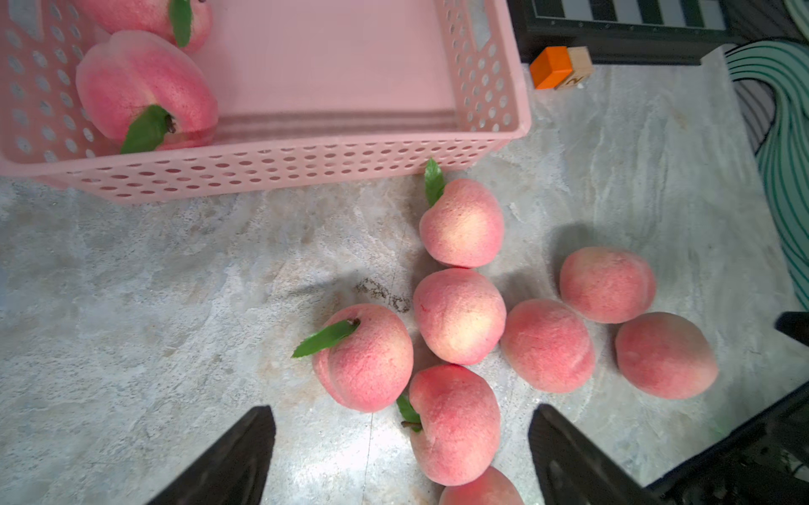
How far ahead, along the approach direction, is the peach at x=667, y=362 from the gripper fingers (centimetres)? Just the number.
14.2

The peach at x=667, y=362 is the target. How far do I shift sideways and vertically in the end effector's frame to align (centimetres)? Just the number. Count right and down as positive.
26.4, 12.5

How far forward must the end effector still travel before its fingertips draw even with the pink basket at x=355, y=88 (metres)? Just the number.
0.259

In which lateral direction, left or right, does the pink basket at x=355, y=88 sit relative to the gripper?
left

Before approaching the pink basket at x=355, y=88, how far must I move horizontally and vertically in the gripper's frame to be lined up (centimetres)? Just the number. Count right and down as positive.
-4.4, -10.1

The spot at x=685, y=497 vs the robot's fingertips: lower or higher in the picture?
lower

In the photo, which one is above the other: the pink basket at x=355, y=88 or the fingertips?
the pink basket at x=355, y=88

